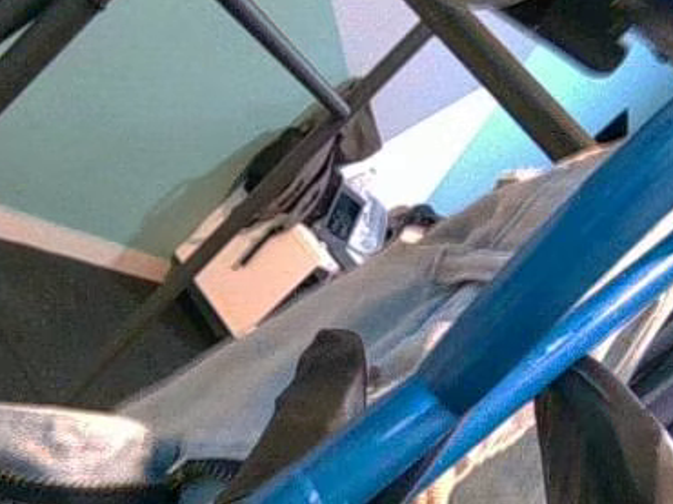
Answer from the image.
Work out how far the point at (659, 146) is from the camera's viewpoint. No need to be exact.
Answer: Maybe 68 millimeters.
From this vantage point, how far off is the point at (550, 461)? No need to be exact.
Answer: 88 millimeters.
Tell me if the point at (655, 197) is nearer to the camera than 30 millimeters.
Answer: No.
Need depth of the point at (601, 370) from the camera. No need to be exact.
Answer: I'd estimate 84 millimeters.
